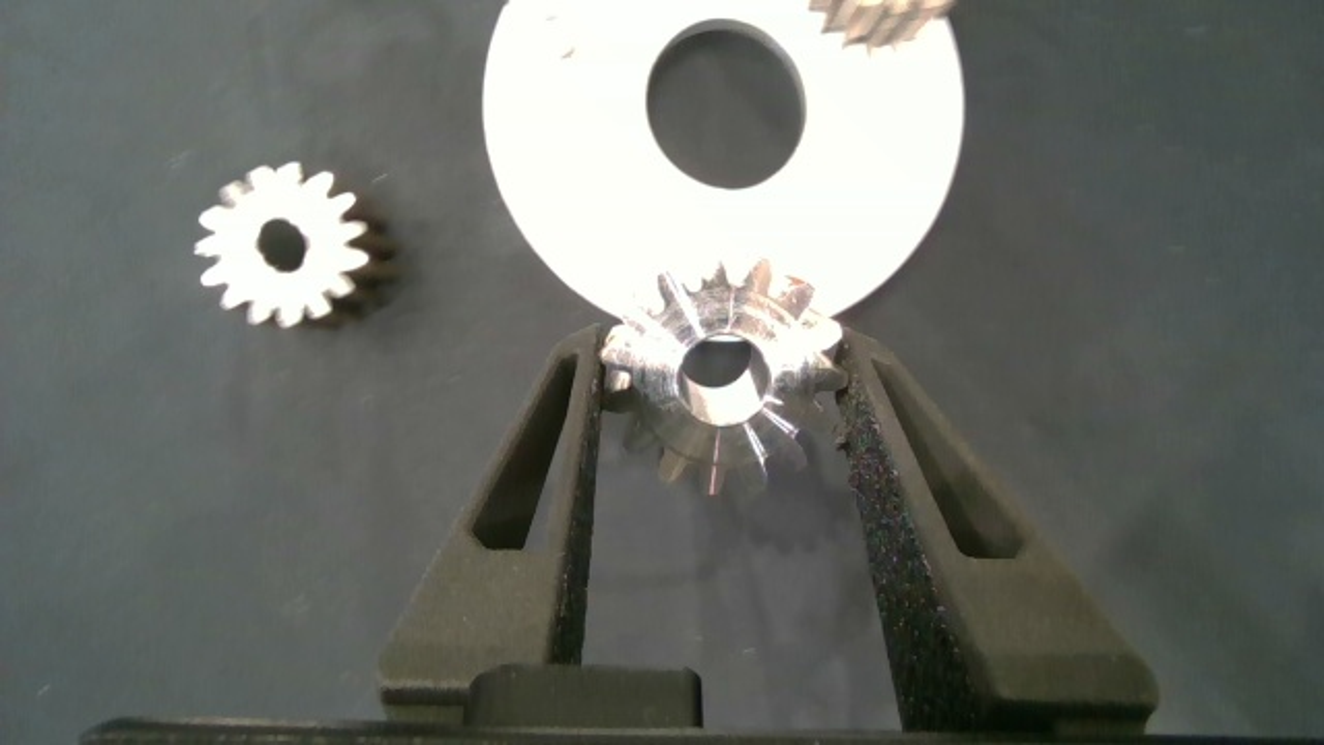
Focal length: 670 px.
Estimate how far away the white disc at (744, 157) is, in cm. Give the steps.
Actual span ≈ 13.7 cm
Edge pixels: (491, 157), (956, 157)
Span in pixels = 956 − 491 = 465 px
Distance from the camera = focal length × actual span / span in pixels = 670 × 13.7 / 465 = 19.7 cm
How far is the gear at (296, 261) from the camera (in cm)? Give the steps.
Actual span ≈ 4.1 cm
Edge pixels: (230, 184), (336, 307)
Span in pixels = √((336 − 230)² + (307 − 184)²) = 162 px
Distance from the camera = focal length × actual span / span in pixels = 670 × 4.1 / 162 = 17.0 cm
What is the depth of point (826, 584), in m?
0.208
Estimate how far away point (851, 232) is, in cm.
19.8
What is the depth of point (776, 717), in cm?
20.8
